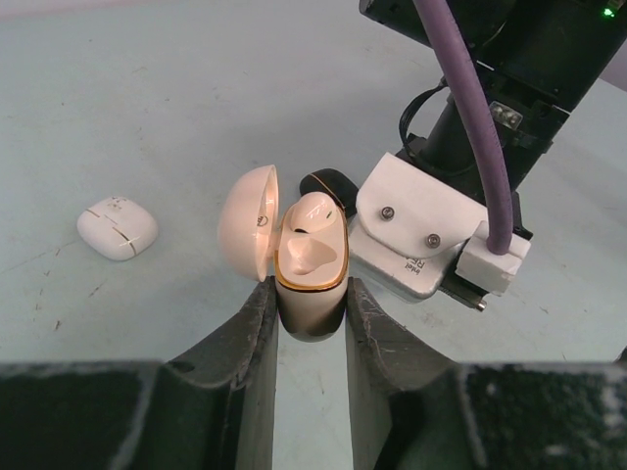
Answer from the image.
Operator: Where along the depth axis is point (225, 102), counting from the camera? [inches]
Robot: Depth: 18.2 in.
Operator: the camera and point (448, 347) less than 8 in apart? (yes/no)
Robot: No
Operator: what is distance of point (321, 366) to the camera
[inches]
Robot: Looks like 10.8 in.
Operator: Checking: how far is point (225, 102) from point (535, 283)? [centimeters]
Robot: About 35.6 cm, straight-line.
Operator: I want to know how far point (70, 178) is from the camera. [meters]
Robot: About 0.360 m.
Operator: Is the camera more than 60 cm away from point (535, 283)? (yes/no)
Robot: No
